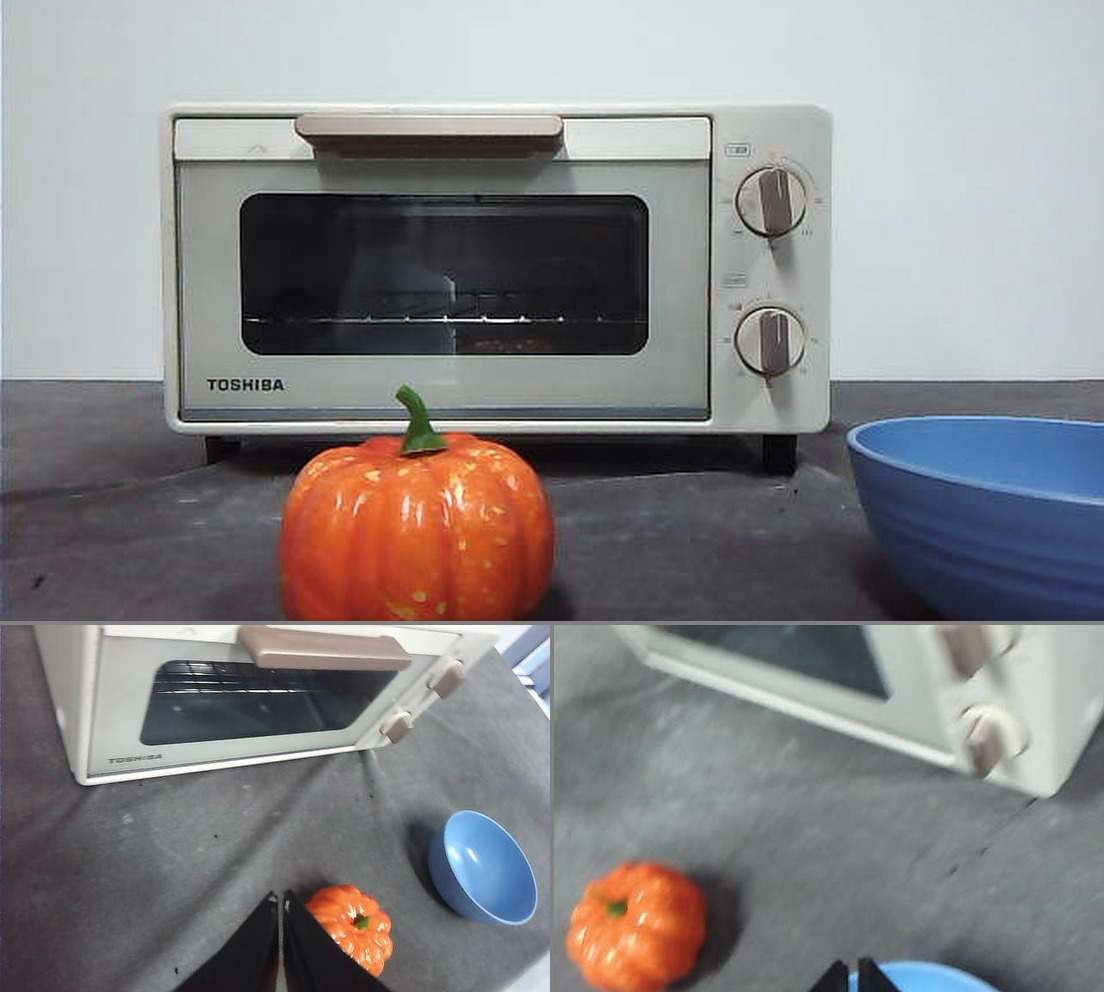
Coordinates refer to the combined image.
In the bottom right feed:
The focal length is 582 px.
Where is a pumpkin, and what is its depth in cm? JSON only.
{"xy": [636, 927], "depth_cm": 34.0}
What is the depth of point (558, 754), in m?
0.511
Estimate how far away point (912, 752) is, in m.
0.377
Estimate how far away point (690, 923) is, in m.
0.353
